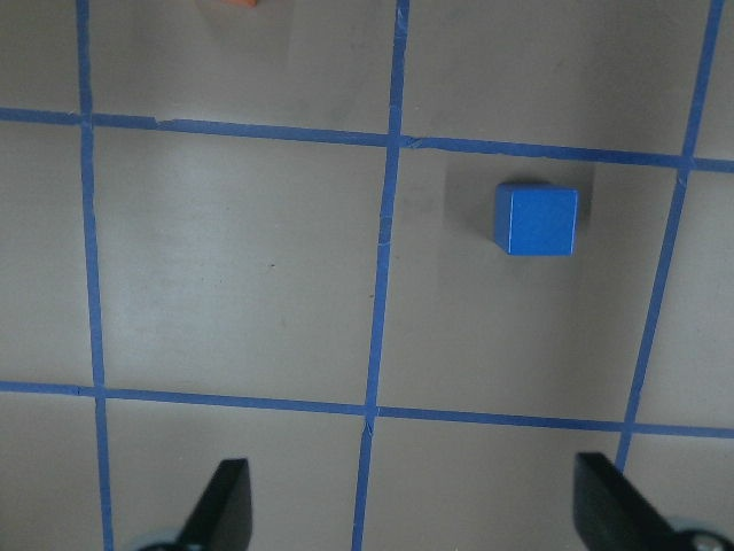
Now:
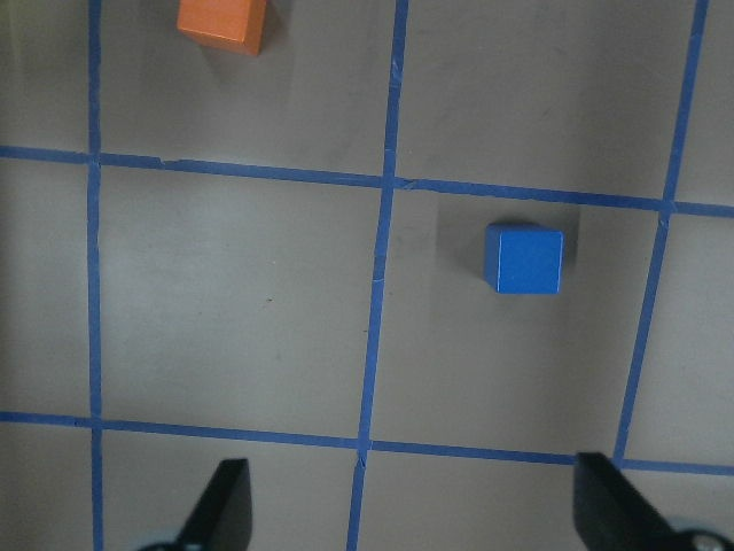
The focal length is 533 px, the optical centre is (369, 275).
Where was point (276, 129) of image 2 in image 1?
[276, 85]
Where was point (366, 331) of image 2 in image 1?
[372, 296]
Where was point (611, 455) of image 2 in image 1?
[623, 420]
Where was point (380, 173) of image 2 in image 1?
[385, 131]
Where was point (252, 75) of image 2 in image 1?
[249, 27]
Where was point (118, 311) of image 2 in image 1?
[118, 278]
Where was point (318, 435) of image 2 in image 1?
[324, 402]
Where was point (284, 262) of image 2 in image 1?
[287, 226]
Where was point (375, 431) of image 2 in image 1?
[382, 397]
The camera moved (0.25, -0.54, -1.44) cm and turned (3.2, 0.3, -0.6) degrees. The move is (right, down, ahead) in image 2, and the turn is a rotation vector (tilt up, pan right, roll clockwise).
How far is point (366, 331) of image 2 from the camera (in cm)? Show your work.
In image 1: (372, 296)
Lens distortion: small
Without the rotation = (372, 296) rotated by (-3.2, -0.3, 0.6) degrees = (369, 326)
Parallax in y = 326 − 331 = -5 px, too small to triangulate
Estimated depth ≈ 47.3 cm
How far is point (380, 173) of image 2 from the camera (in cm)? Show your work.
In image 1: (385, 131)
Lens distortion: small
Without the rotation = (385, 131) rotated by (-3.2, -0.3, 0.6) degrees = (383, 163)
Parallax in y = 163 − 173 = -10 px
Pixels from centre = 163 − 275 = -112 px
Depth = (focal length × move down − pixels from centre × move ahead) / parallax = (533 × (-0.54) − (-112) × (-1.44)) / (-10) = (-287.82 − 161.28) / (-10) = -449.1 / (-10) = 44.9 cm
